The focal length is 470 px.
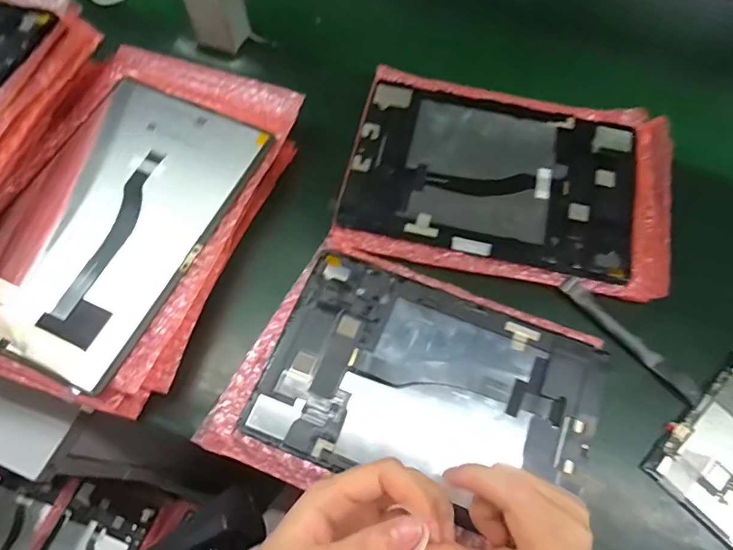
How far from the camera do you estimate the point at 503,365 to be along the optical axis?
0.358 metres

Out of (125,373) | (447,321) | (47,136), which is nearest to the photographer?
(125,373)

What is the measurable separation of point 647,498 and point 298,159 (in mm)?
405

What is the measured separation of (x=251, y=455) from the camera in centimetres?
33.3

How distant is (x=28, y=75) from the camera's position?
0.394 m

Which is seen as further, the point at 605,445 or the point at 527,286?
the point at 527,286

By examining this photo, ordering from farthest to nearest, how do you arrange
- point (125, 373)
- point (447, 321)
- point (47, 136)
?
point (47, 136) > point (447, 321) > point (125, 373)

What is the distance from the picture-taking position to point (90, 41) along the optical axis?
17.35 inches

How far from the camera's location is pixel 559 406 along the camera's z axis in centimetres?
34.2

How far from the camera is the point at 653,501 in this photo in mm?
324

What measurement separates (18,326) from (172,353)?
4.18 inches

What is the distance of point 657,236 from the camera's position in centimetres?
39.1

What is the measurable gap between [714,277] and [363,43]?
502 mm

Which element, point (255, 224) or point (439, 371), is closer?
point (439, 371)

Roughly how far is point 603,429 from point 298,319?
0.818 feet

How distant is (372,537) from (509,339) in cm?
21.1

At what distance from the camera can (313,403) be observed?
0.348m

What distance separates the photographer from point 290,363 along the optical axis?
0.361 metres

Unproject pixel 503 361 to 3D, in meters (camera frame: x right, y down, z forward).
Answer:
(0.108, 0.069, 0.358)

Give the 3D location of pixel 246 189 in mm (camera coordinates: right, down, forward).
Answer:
(-98, -69, 394)

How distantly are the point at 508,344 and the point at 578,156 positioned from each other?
0.628ft

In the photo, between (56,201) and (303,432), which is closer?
(303,432)

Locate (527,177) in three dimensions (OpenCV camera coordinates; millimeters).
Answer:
(144, -86, 421)
